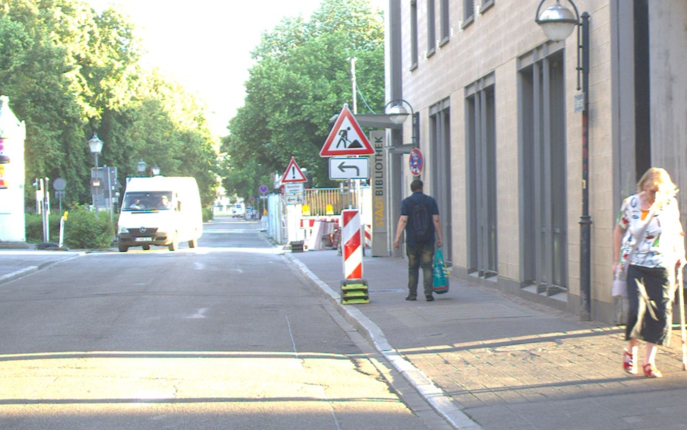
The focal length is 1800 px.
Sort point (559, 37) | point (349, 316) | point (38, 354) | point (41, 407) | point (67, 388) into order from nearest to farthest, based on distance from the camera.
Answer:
point (41, 407), point (67, 388), point (38, 354), point (559, 37), point (349, 316)

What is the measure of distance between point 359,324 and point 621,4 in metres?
6.10

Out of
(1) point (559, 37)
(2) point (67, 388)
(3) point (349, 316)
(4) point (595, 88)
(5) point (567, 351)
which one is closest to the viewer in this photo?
(2) point (67, 388)

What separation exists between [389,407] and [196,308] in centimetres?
1244

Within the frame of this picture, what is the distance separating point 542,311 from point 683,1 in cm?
496

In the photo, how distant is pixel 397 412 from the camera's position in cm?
1354

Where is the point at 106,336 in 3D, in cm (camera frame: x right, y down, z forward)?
(-276, 140, 2095)

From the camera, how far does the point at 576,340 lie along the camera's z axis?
18444mm

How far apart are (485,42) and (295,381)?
1624 cm

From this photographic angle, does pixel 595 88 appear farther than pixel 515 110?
No

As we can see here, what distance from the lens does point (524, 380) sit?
49.6 feet

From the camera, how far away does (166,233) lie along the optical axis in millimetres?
58814

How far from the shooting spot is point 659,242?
14.2 meters

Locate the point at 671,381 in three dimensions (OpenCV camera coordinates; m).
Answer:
(2.59, 1.30, 14.10)

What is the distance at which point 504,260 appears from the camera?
97.3ft

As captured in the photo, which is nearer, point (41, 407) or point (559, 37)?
point (41, 407)

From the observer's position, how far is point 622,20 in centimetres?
1953

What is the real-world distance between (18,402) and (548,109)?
1322cm

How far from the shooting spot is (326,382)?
51.8 ft

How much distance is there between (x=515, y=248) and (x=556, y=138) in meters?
3.94

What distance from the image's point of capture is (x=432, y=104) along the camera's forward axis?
40807 mm

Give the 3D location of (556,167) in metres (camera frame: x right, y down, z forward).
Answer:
(2.88, -0.64, 24.27)

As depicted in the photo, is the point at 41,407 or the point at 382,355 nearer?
the point at 41,407
